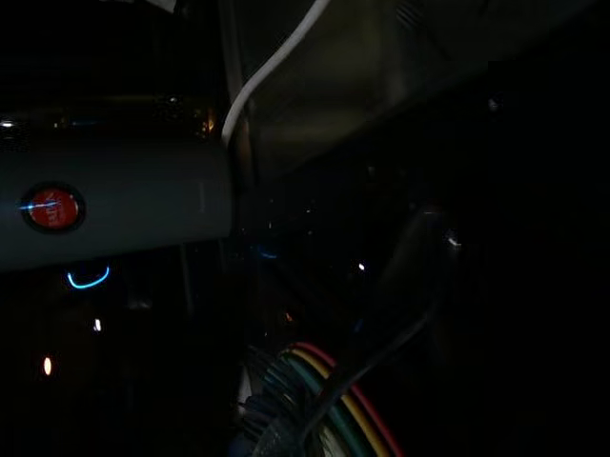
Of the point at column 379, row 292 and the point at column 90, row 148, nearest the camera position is the point at column 379, row 292.
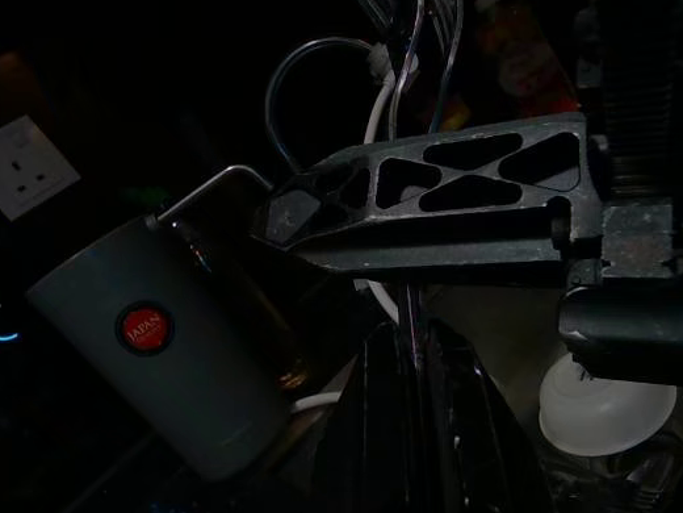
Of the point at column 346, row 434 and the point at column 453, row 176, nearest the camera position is the point at column 346, row 434.
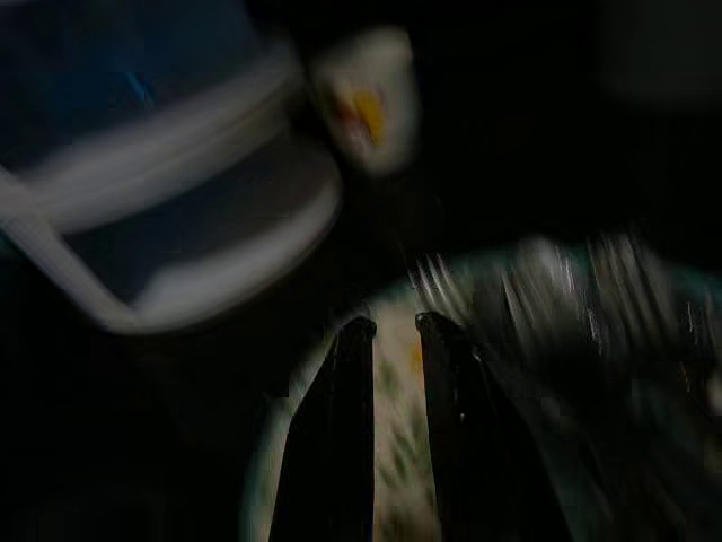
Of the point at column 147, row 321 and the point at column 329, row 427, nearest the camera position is the point at column 329, row 427.
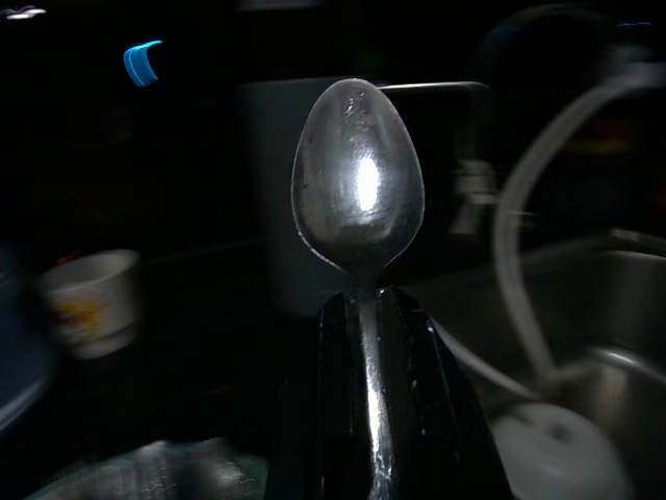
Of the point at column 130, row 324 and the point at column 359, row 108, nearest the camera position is the point at column 359, row 108.
